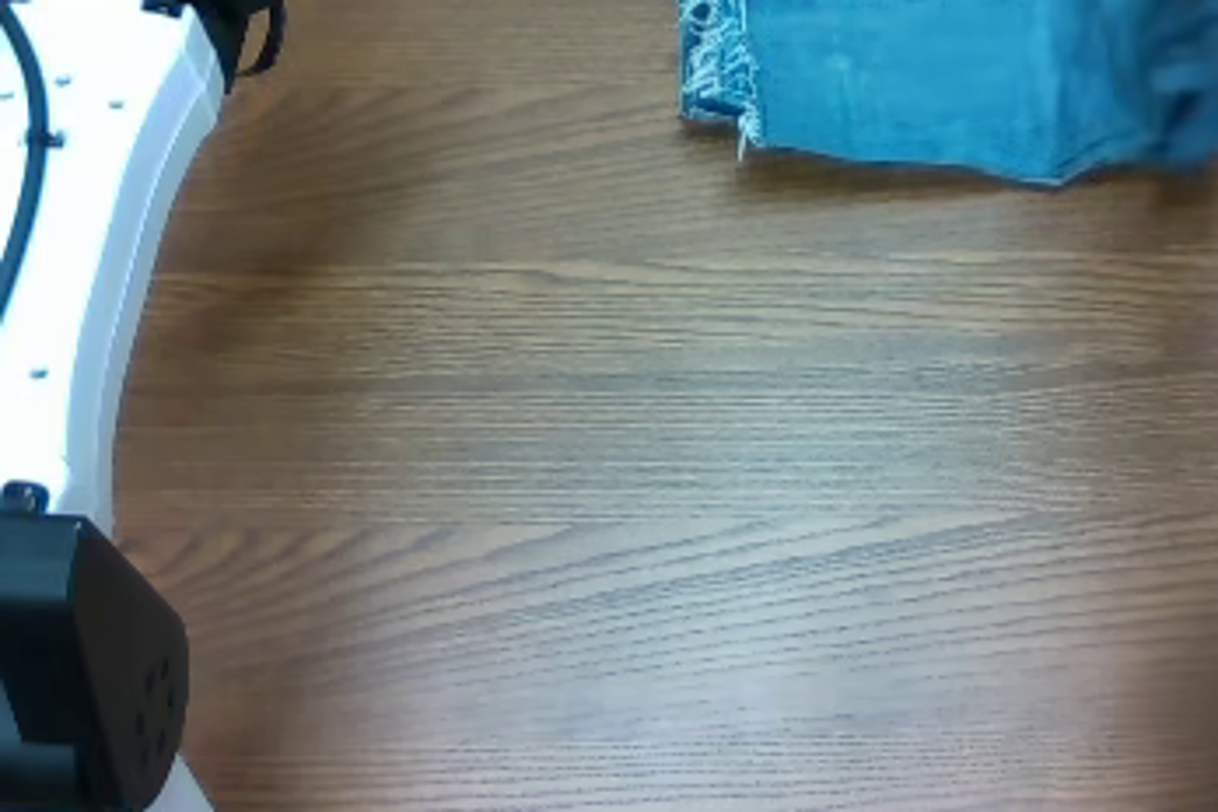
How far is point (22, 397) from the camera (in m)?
0.447
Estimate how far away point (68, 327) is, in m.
0.461
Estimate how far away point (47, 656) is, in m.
0.432
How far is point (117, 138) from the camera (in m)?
0.490
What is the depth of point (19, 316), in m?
0.458
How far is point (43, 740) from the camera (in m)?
0.454
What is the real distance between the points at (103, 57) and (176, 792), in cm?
27.2
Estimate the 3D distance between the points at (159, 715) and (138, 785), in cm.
2.3
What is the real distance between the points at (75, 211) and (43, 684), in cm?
13.7
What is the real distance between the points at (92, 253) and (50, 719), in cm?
13.4
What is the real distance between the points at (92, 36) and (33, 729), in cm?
21.1
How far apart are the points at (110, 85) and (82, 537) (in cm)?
15.0
